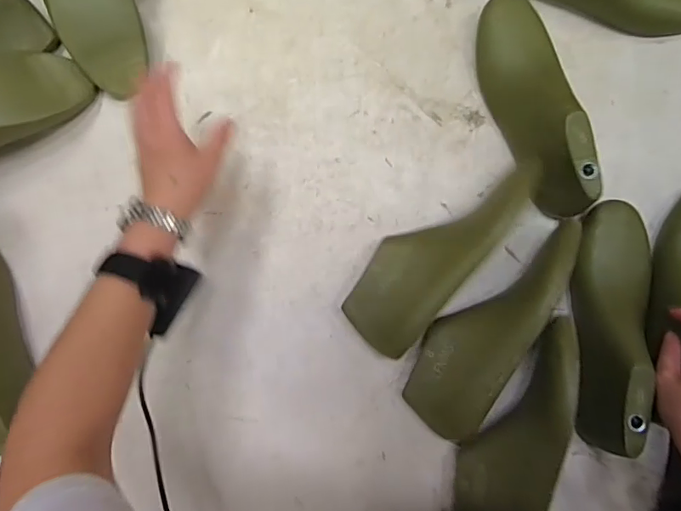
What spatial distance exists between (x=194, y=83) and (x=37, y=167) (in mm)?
195

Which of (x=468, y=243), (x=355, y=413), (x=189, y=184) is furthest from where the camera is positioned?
(x=355, y=413)

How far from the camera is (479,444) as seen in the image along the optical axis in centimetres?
49.0

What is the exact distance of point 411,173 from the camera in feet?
1.78

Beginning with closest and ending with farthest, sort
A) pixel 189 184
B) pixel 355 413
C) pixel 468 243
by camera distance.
pixel 189 184 < pixel 468 243 < pixel 355 413

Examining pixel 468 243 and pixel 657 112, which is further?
pixel 657 112

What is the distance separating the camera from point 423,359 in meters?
0.50

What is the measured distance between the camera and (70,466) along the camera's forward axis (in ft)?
1.10

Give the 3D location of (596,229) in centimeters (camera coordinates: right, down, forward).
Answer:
(26.8, -2.8, 50.2)

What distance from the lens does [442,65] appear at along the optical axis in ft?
1.81

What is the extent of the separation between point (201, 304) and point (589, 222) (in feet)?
1.39

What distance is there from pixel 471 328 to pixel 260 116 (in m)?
0.33

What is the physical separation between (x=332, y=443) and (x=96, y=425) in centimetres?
25.2

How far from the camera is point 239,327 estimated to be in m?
0.54

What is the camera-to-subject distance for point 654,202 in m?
0.53

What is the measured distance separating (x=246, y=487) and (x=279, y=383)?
10.9cm

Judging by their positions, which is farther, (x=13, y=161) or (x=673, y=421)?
(x=13, y=161)

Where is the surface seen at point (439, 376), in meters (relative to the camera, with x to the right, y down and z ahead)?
(0.099, 0.121, 0.492)

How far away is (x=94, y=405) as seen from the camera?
13.90 inches

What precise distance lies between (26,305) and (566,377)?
21.98 inches

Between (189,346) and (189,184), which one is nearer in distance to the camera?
(189,184)

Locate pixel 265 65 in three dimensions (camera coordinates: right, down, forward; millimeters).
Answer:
(-85, -217, 556)

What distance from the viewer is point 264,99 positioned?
55.4cm
